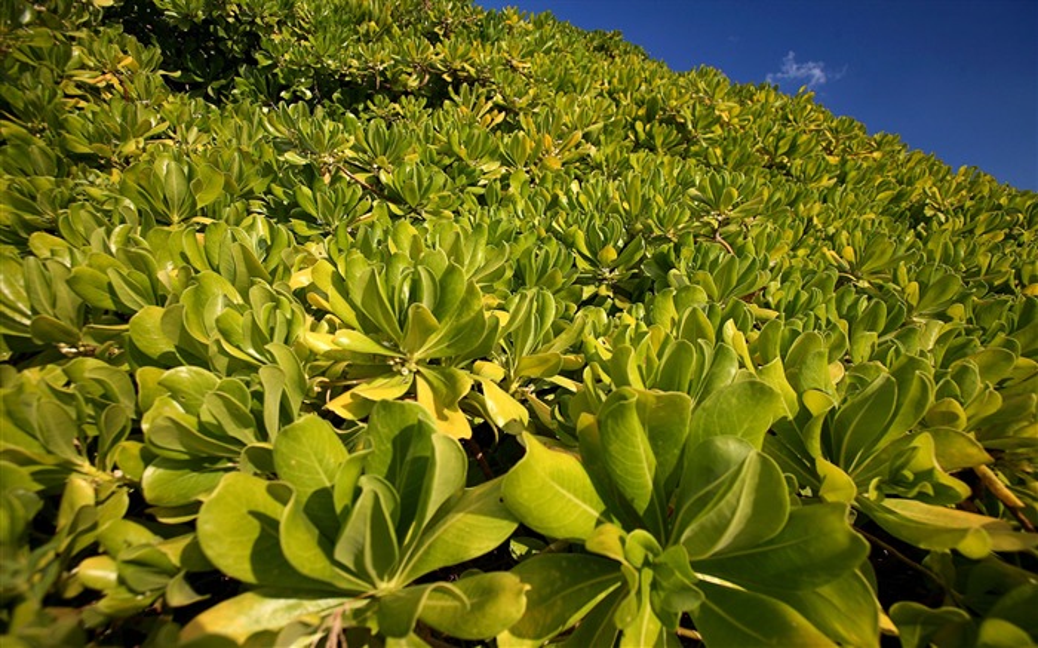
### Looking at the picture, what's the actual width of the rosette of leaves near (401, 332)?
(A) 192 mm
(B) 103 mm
A

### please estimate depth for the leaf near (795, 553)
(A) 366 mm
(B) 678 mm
A

